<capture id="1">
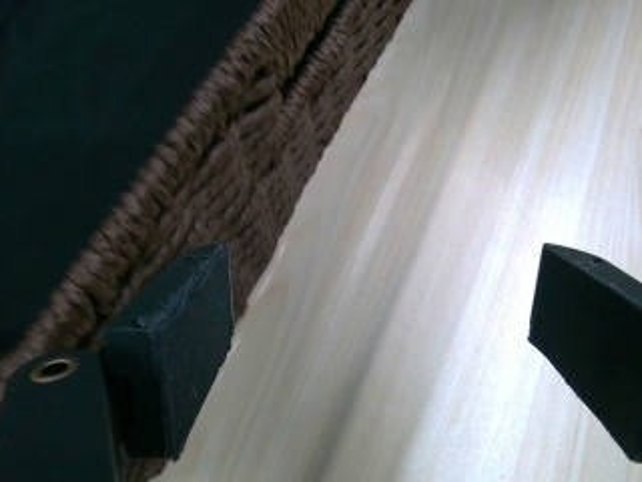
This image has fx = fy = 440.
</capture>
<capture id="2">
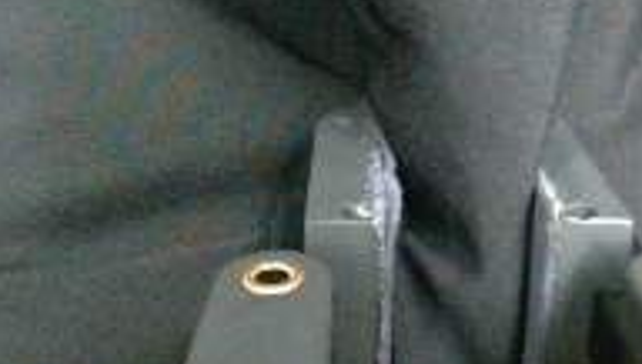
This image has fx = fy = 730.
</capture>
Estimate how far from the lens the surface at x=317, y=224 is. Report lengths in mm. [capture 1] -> Approx. 233 mm.
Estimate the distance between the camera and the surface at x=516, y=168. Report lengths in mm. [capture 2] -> Approx. 82 mm.
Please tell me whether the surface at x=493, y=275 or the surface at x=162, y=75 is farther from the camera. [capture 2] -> The surface at x=162, y=75.
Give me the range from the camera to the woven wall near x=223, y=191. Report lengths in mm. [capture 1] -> Approx. 143 mm.
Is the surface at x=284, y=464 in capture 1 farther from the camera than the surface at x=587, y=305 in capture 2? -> Yes.
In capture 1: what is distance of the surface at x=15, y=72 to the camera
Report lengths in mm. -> Approx. 217 mm.
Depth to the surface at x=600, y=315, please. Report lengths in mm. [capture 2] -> Approx. 74 mm.
